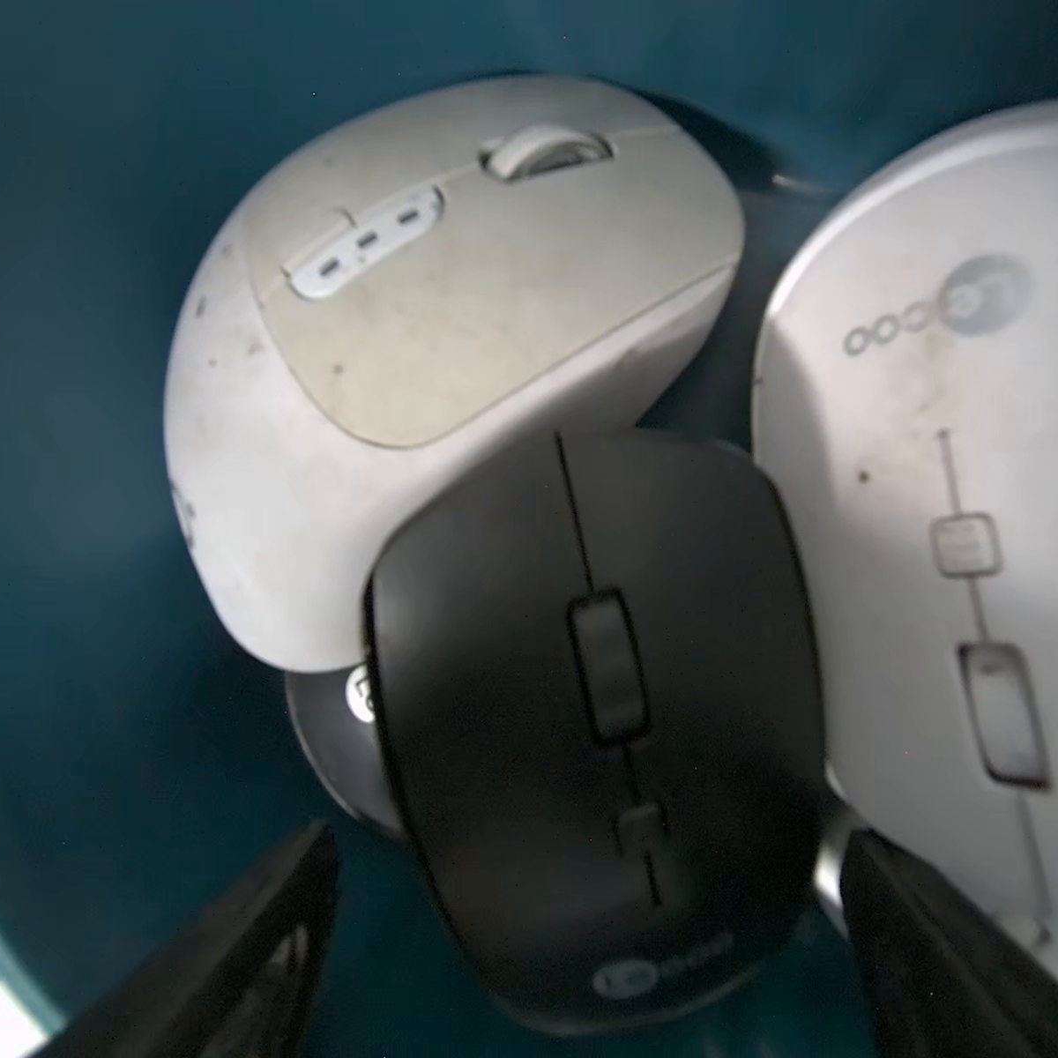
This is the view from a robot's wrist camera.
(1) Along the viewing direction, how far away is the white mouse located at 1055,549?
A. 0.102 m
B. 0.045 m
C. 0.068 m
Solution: C
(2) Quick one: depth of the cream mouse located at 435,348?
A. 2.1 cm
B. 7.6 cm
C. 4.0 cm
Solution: B
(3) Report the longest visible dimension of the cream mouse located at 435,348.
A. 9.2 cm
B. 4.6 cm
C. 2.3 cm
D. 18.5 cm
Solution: A
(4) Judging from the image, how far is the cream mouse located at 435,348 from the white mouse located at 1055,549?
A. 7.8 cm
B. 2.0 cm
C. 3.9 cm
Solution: A
